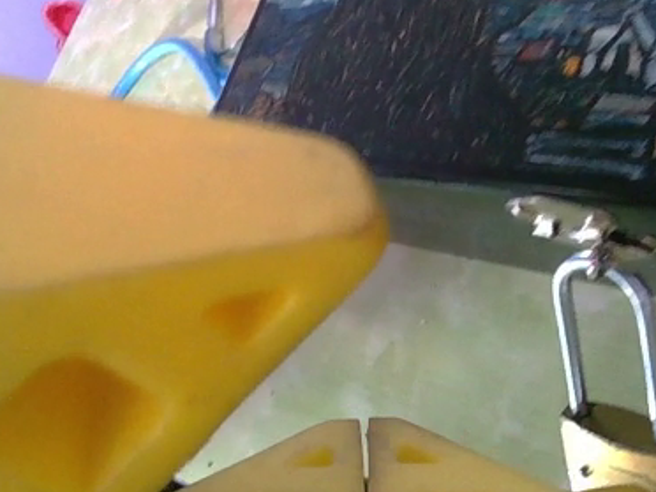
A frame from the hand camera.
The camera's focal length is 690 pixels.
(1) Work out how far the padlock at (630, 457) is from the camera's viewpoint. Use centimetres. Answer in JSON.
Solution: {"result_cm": 16.2}
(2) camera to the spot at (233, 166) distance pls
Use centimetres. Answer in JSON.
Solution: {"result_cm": 5.7}
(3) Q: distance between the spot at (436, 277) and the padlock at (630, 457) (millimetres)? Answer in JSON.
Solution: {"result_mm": 98}
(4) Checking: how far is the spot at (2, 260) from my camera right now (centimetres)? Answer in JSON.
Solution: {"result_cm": 4.5}
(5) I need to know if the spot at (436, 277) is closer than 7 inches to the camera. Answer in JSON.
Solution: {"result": false}
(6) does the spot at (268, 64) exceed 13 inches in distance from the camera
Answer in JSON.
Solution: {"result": false}
